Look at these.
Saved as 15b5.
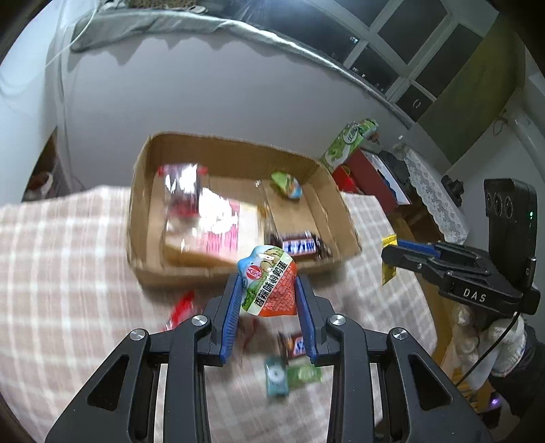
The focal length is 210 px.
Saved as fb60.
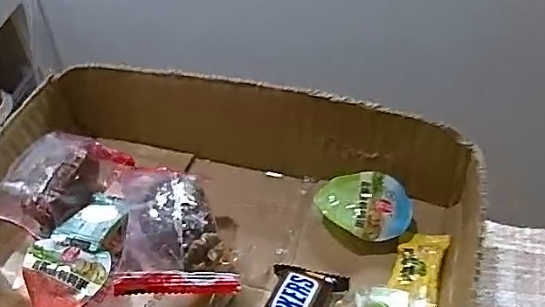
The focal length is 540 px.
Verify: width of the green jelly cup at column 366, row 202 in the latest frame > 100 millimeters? no
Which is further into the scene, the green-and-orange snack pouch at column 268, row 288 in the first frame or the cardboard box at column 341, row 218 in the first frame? cardboard box
